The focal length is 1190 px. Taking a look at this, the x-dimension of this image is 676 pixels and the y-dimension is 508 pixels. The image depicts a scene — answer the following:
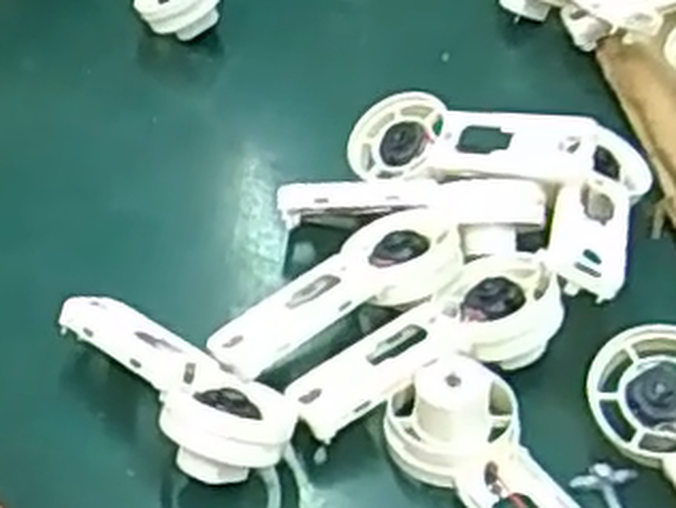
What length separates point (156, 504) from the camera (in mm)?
358

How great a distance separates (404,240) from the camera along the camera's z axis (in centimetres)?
40.3

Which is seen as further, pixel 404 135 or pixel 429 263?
pixel 404 135

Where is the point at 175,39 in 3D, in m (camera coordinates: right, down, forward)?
(-0.075, -0.100, 0.545)

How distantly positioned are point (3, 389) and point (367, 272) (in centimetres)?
12.7

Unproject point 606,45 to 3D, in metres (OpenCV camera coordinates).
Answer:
(0.113, -0.089, 0.519)

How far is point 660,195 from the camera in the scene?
1.494ft

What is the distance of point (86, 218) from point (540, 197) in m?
0.175

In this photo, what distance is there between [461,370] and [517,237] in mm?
67

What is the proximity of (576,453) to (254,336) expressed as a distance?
103 mm

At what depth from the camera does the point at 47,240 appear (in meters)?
0.457

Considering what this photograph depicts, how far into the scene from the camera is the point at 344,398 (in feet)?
1.211

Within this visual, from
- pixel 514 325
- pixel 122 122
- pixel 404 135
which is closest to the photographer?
pixel 514 325

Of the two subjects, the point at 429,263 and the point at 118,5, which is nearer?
the point at 429,263

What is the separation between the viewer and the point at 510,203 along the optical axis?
0.414 m

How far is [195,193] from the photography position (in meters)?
0.472

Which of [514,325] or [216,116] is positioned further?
[216,116]

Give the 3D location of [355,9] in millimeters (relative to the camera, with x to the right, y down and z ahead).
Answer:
(8, -123, 599)

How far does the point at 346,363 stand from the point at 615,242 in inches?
3.84

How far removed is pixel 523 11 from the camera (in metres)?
0.547

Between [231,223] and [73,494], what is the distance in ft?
0.444

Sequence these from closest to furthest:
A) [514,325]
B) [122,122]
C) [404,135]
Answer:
[514,325] → [404,135] → [122,122]

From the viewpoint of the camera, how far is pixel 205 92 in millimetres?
527
